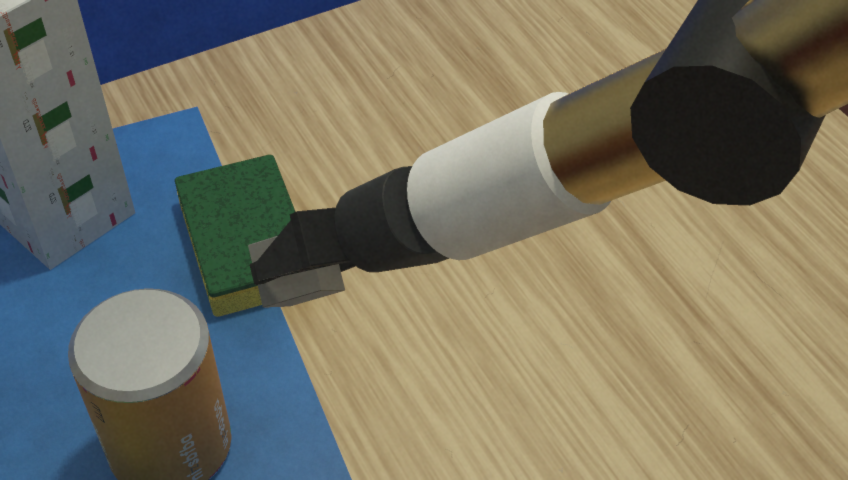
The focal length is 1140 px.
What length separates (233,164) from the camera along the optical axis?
2.633 ft

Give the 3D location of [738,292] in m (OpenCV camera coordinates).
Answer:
(0.213, 0.035, 0.768)

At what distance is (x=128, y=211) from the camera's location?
31.54 inches

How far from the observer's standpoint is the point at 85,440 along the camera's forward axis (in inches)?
27.08

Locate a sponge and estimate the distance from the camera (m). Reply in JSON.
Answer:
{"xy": [231, 224], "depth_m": 0.766}

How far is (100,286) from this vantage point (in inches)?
30.12

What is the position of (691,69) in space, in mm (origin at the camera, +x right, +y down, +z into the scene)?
(80, -51, 341)

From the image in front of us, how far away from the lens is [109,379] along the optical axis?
0.586 m

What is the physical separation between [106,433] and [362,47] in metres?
0.428

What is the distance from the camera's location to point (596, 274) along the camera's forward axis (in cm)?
77.7

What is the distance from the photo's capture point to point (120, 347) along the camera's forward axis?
23.58 inches

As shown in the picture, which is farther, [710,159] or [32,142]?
[32,142]

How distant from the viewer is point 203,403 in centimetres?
61.8

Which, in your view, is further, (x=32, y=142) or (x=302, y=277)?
(x=32, y=142)

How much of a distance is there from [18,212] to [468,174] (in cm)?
42.4

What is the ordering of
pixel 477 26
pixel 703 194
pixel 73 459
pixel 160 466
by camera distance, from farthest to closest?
pixel 477 26, pixel 73 459, pixel 160 466, pixel 703 194

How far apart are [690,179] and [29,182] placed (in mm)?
481

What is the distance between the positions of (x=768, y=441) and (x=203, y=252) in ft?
1.240
